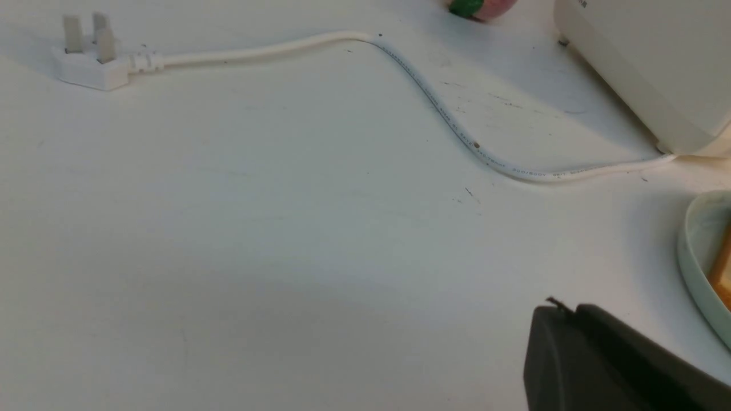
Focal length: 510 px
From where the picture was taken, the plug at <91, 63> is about 28.3 cm away.
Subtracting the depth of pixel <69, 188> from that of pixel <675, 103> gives 15.6 cm.
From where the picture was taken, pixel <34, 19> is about 30.9 cm away.
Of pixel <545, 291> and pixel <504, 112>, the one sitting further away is pixel <504, 112>.
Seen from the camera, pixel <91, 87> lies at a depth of 28.4 cm.
